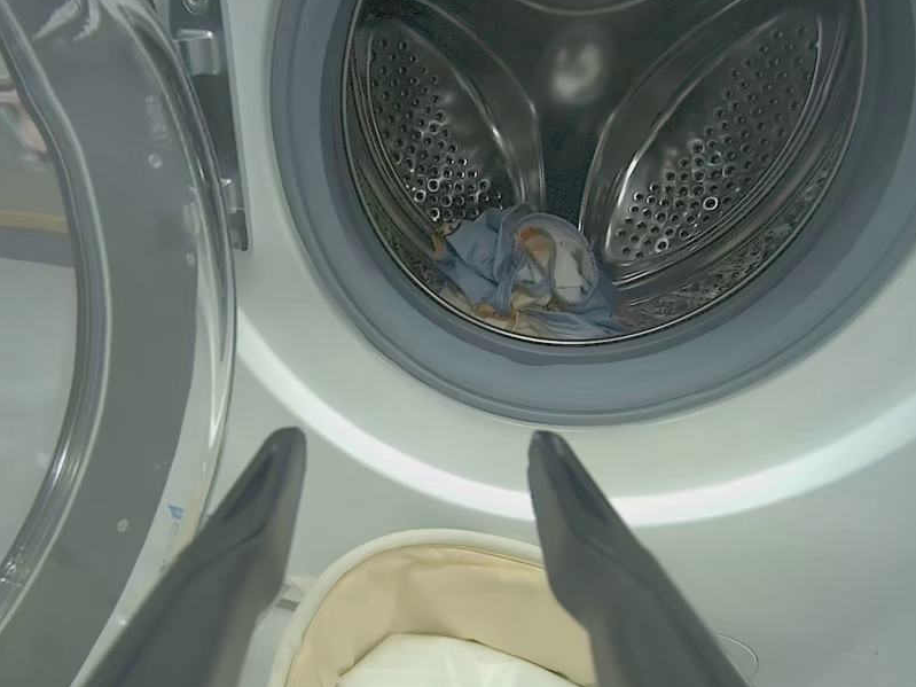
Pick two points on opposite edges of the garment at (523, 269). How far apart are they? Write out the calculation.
Actual size ≈ 15.6 cm
Edge pixels: (445, 240), (620, 306)
Apparent size = √((620 − 445)² + (306 − 240)²) = 187 px
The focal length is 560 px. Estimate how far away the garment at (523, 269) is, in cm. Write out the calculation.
Distance from the camera = focal length × actual size / apparent size = 560 × 15.6 / 187 = 46.7 cm
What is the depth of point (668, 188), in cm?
56.6
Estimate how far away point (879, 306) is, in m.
0.287
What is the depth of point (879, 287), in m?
0.281
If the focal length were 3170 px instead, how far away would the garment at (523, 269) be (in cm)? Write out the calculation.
Distance from the camera = focal length × actual size / apparent size = 3170 × 15.6 / 187 = 264.4 cm
